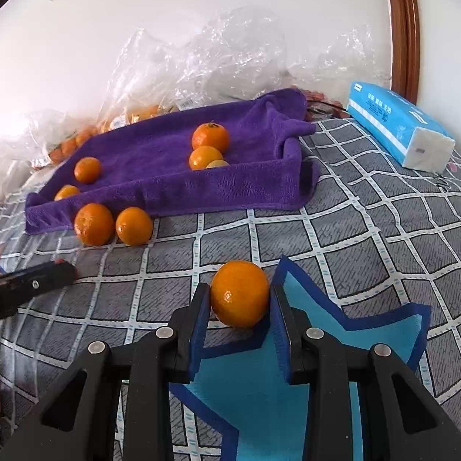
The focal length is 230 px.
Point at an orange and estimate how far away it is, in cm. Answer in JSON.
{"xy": [240, 284], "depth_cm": 10.6}
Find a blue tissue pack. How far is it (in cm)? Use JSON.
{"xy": [417, 141], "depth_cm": 17.1}
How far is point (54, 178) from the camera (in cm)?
24.5
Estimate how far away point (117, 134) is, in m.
0.33
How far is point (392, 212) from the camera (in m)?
0.15
